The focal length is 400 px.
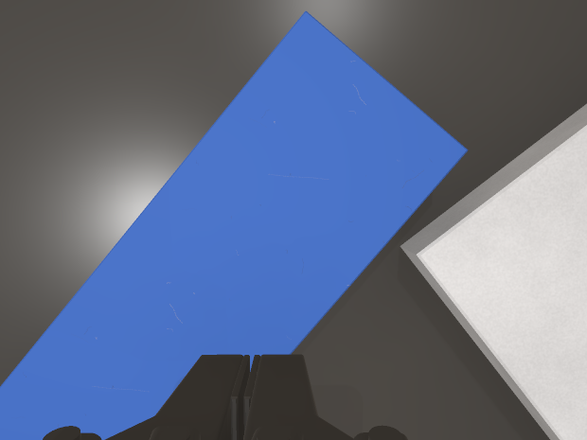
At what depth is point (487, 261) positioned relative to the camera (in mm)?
118

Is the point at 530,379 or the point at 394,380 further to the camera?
the point at 394,380

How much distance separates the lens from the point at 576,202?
11.6 cm

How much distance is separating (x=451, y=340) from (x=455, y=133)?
7.2 cm

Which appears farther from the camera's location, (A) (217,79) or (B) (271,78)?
(A) (217,79)

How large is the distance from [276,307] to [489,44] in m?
0.111

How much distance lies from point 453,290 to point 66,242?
0.131 metres

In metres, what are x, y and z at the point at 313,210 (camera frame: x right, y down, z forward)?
(0.006, -0.003, 0.111)

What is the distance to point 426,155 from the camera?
10.9 centimetres

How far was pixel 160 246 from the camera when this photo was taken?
0.113m

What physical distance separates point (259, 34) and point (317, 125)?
0.163ft

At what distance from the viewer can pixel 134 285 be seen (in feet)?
0.372

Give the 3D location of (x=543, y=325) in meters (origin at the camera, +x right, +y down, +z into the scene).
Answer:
(0.074, 0.031, 0.119)

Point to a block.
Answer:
(236,241)

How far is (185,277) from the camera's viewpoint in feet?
0.370

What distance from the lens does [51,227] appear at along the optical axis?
0.143 metres

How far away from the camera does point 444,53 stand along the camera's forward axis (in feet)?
0.445
